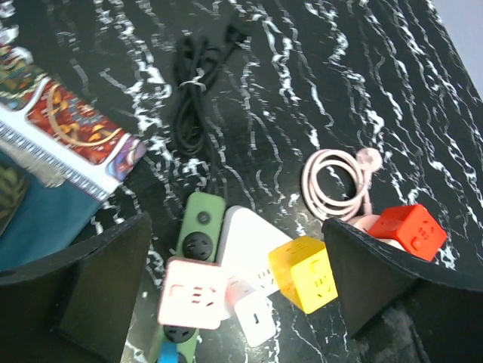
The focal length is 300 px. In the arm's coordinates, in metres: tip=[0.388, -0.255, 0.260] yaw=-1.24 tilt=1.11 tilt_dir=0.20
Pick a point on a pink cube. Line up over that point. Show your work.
Pink cube: pixel (190, 292)
Going straight down, the gripper lands at: (191, 238)
Offset right in the image ≈ -0.004 m
Offset up in the image ≈ -0.054 m
Image right, in the arm's axes = (cos(yaw), sin(yaw)) = (cos(-1.24), sin(-1.24)) = (0.325, -0.946)
Image up, in the arm's axes = (-sin(yaw), cos(yaw)) = (0.946, 0.325)
Move = offset right · image right + offset up · image up = -0.004 · (0.325, -0.946) + (-0.054) · (0.946, 0.325) = (-0.052, -0.014) m
Goal = tip + move = (0.388, -0.255) + (-0.052, -0.014) = (0.336, -0.269) m
Length of the move = √((-0.052)² + (-0.014)²) = 0.054 m
Lined up before the move (within 0.02 m)? 0.054 ≥ 0.02, so no
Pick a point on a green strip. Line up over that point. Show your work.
Green strip: pixel (198, 227)
Going straight down, the gripper lands at: (191, 238)
Offset right in the image ≈ 0.009 m
Offset up in the image ≈ 0.014 m
Image right, in the arm's axes = (cos(yaw), sin(yaw)) = (cos(-1.24), sin(-1.24)) = (0.325, -0.946)
Image up, in the arm's axes = (-sin(yaw), cos(yaw)) = (0.946, 0.325)
Move = offset right · image right + offset up · image up = 0.009 · (0.325, -0.946) + 0.014 · (0.946, 0.325) = (0.016, -0.004) m
Goal = tip + move = (0.388, -0.255) + (0.016, -0.004) = (0.404, -0.259) m
Length of the move = √(0.016² + (-0.004)²) = 0.016 m
Lined up before the move (within 0.02 m)? 0.016 < 0.02, so yes
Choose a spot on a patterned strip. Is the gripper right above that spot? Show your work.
Patterned strip: pixel (64, 125)
Going straight down, the gripper lands at: (191, 238)
Offset right in the image ≈ -0.160 m
Offset up in the image ≈ 0.132 m
Image right, in the arm's axes = (cos(yaw), sin(yaw)) = (cos(-1.24), sin(-1.24)) = (0.325, -0.946)
Image up, in the arm's axes = (-sin(yaw), cos(yaw)) = (0.946, 0.325)
Move = offset right · image right + offset up · image up = -0.160 · (0.325, -0.946) + 0.132 · (0.946, 0.325) = (0.073, 0.194) m
Goal = tip + move = (0.388, -0.255) + (0.073, 0.194) = (0.461, -0.061) m
Length of the move = √(0.073² + 0.194²) = 0.207 m
Lined up (within 0.02 m)? 0.207 ≥ 0.02, so no
